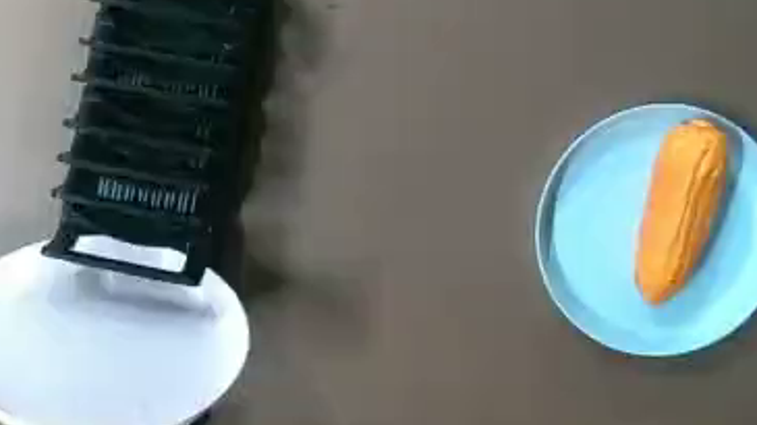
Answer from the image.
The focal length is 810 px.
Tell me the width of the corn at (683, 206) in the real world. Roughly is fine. The corn at (683, 206): about 5 cm.
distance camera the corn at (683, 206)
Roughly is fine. I'd estimate 55 cm.
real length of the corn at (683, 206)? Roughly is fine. Estimated 13 cm.
